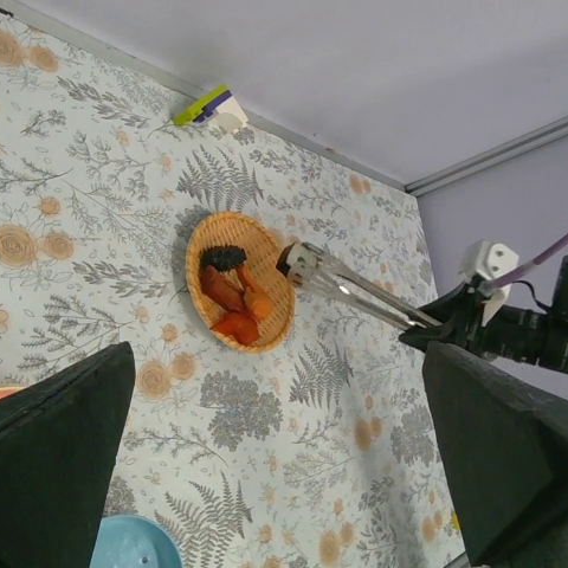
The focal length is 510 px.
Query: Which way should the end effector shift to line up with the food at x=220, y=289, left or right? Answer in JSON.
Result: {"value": "left"}
